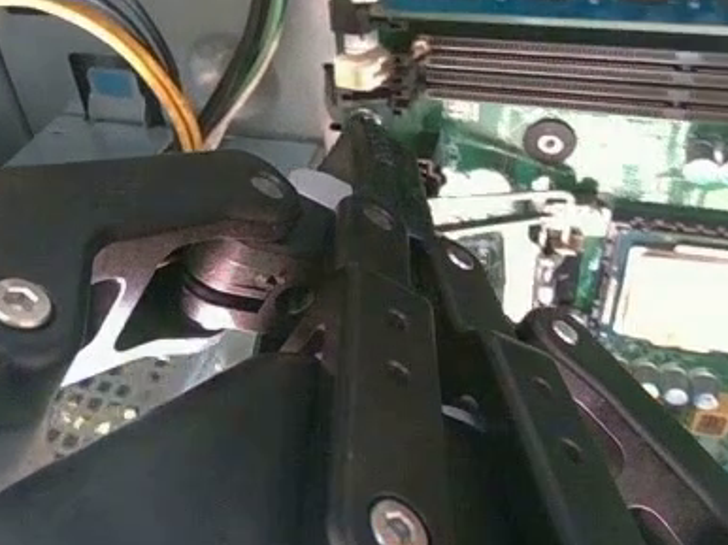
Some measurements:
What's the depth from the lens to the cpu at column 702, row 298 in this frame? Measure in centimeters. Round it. Approximately 19 cm.
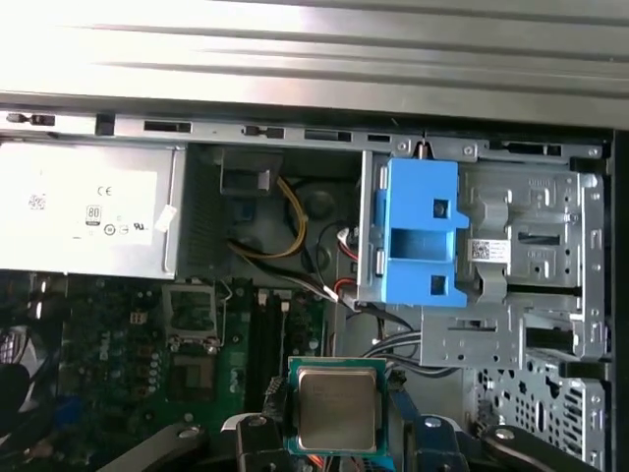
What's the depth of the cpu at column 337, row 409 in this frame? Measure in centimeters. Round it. Approximately 15 cm.
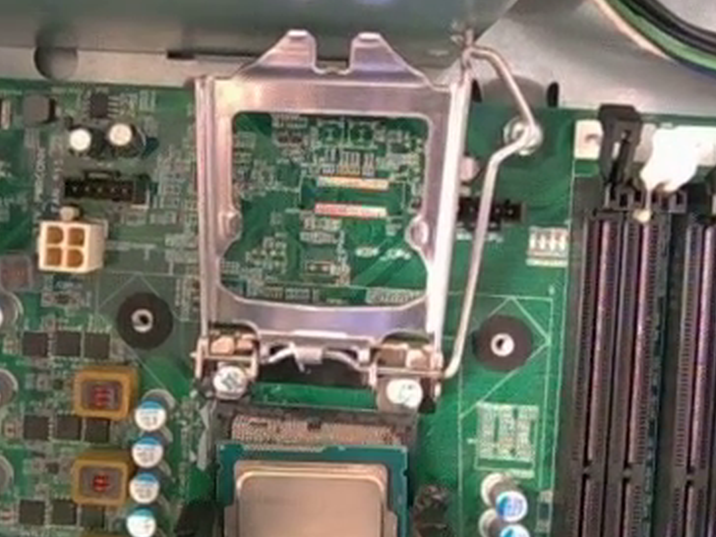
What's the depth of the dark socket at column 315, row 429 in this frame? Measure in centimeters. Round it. Approximately 16 cm.
